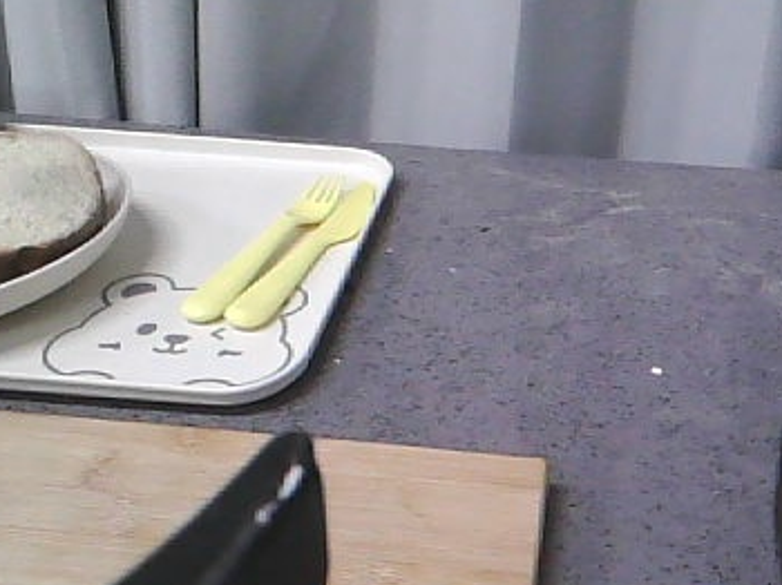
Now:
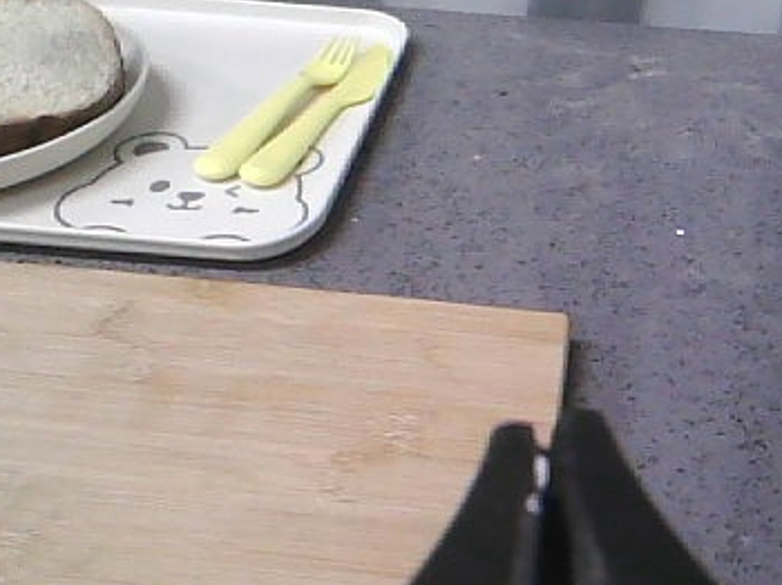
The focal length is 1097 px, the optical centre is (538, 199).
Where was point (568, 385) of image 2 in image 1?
[546, 532]
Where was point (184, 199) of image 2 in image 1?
[170, 342]
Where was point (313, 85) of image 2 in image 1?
[299, 224]
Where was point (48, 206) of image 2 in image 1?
[36, 351]
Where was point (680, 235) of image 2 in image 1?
[657, 374]
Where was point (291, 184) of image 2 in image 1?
[275, 325]
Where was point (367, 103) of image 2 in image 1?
[351, 242]
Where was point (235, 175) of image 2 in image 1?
[221, 317]
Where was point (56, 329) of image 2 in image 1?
[41, 480]
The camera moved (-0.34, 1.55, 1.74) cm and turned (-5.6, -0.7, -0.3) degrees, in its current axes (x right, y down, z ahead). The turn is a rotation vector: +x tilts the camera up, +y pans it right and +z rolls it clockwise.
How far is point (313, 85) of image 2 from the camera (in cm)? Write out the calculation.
Same point in image 1: (299, 224)
Lens distortion: small
With the camera's turn undone = (299, 224) rotated by (5.6, 0.7, 0.3) degrees = (313, 115)
Disparity in y = 115 − 85 = 30 px
Pixels from centre = 115 − 199 = -84 px
Depth = (focal length × move down − pixels from centre × move ahead) ÷ disparity = (1097 × 1.55 − (-84) × 1.74) ÷ 30 = (1700.35 − (-146.16)) ÷ 30 = 1846.51 ÷ 30 = 61.6 cm
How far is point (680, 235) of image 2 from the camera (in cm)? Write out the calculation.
Same point in image 1: (657, 374)
Lens distortion: small
With the camera's turn undone = (657, 374) rotated by (5.6, 0.7, 0.3) degrees = (669, 266)
Disparity in y = 266 − 235 = 31 px
Pixels from centre = 266 − 199 = 67 px
Depth = (focal length × move down − pixels from centre × move ahead) ÷ disparity = (1097 × 1.55 − 67 × 1.74) ÷ 31 = (1700.35 − 116.58) ÷ 31 = 1583.77 ÷ 31 = 51.1 cm
